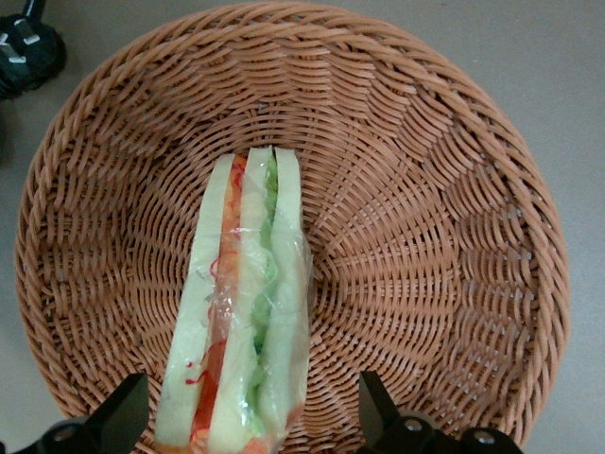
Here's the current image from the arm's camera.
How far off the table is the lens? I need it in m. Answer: 0.231
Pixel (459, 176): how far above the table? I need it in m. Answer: 0.030
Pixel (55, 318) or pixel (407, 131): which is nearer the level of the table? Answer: pixel (407, 131)
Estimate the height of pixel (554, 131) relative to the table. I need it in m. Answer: 0.000
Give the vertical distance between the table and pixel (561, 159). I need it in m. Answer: 0.000
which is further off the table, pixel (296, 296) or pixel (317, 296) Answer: pixel (296, 296)
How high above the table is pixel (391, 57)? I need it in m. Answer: 0.051
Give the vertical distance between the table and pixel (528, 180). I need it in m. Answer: 0.053
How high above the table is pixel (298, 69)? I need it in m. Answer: 0.032
